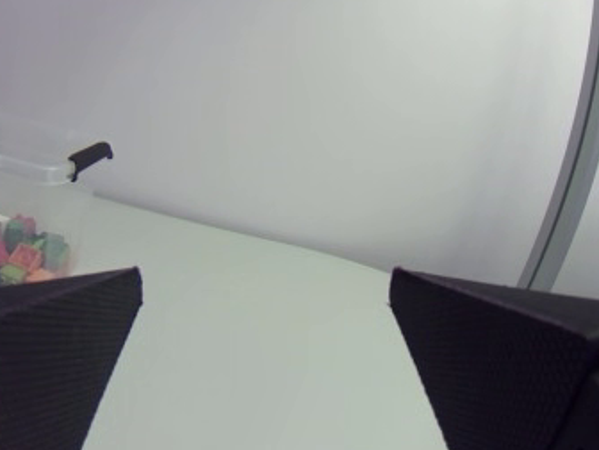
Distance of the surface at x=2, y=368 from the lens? 4.6 centimetres
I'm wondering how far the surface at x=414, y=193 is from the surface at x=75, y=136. 64.6 centimetres
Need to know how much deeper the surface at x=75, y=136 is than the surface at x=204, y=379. 7.7 centimetres
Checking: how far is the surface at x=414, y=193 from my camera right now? 82.6 centimetres
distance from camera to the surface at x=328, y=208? 82.1 centimetres
